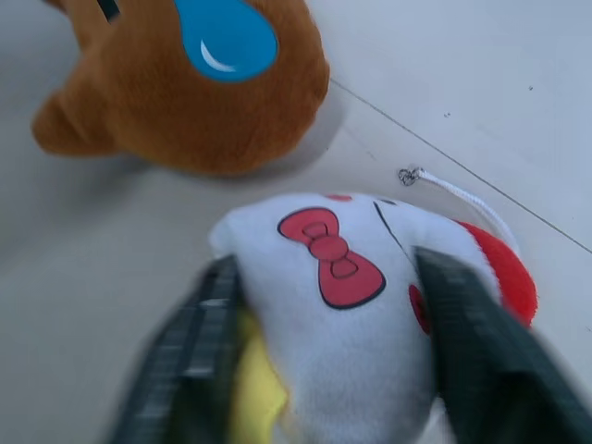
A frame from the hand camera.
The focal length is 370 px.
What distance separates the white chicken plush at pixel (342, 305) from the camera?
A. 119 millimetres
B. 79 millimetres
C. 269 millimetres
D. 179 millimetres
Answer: B
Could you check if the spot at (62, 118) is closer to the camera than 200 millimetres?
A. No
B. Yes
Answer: B
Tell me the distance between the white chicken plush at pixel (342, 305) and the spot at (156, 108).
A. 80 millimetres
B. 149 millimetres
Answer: A
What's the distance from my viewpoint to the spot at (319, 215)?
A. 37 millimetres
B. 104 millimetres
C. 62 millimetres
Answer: B
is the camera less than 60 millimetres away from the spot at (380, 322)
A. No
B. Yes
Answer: A
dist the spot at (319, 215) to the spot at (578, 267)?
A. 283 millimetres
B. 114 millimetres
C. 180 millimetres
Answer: B
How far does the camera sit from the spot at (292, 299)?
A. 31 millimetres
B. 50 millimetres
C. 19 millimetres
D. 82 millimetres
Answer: D
